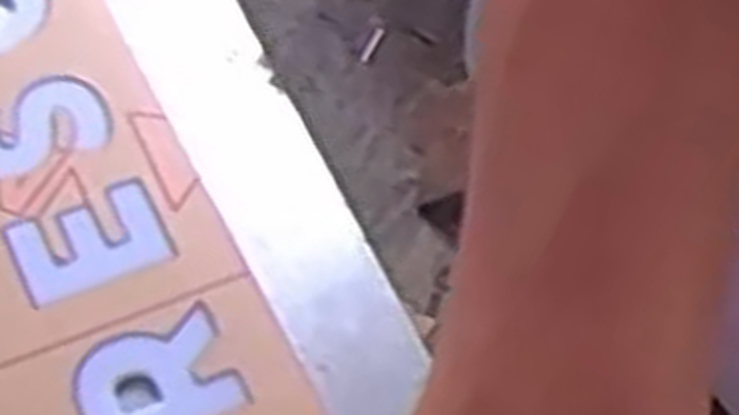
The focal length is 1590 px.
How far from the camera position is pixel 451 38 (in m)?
1.41

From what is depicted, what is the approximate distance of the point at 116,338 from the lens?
29.8 cm

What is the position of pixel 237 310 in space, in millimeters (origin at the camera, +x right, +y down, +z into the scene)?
(-25, 20, 304)

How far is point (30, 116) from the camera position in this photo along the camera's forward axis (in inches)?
12.95

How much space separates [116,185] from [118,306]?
29 millimetres

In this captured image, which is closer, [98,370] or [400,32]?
[98,370]

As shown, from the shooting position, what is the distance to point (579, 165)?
0.769 feet

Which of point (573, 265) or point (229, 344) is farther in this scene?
point (229, 344)

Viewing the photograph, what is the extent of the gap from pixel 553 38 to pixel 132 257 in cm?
10.6

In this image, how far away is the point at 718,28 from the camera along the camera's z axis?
9.63 inches

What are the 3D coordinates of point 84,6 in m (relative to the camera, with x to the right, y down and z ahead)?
(-0.062, -0.044, 0.348)

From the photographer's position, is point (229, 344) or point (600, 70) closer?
point (600, 70)

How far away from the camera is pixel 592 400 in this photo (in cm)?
22.8

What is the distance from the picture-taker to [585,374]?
0.23m

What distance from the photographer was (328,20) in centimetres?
139.0

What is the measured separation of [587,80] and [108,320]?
111mm

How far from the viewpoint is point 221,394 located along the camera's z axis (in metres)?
0.29

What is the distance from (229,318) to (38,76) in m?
0.07

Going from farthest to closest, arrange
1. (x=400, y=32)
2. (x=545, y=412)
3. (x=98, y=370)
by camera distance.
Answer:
(x=400, y=32), (x=98, y=370), (x=545, y=412)

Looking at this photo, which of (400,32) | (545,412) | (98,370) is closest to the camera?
(545,412)

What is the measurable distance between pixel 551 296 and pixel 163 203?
0.11 m

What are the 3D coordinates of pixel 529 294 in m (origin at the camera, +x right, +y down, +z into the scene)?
(0.023, 0.013, 0.233)
